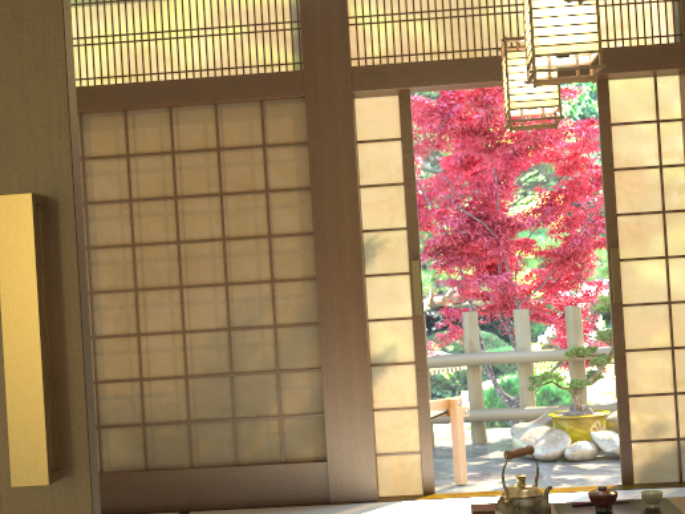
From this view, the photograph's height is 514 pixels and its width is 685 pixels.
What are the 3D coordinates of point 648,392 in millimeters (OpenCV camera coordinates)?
(1684, 745, 6449)

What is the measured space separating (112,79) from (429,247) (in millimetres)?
3736

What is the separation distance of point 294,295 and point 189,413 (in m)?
0.88

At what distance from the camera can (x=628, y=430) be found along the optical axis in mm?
6441

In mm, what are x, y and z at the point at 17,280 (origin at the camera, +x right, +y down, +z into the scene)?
(-333, 25, 1211)

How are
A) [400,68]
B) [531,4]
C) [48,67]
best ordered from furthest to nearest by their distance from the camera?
1. [400,68]
2. [531,4]
3. [48,67]

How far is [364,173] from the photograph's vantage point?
659 cm

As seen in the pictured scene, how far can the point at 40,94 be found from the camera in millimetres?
1260

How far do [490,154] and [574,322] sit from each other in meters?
1.44

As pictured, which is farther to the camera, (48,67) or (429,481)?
(429,481)

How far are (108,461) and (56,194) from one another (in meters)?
5.53

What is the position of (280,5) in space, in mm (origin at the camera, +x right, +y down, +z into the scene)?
(-341, -1387, 6537)

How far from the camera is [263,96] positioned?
644 centimetres

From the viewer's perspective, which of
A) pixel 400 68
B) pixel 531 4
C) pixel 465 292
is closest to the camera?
pixel 531 4

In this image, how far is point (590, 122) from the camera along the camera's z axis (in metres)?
9.53

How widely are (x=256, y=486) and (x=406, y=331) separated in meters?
1.19

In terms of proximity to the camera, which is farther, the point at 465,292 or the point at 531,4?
the point at 465,292

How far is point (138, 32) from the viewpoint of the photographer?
21.6ft

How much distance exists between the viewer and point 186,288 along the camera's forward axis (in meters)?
6.54

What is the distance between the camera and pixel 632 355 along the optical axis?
21.2 ft

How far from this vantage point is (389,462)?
655 cm

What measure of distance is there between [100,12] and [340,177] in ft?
5.41

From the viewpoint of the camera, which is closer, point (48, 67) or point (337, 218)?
point (48, 67)
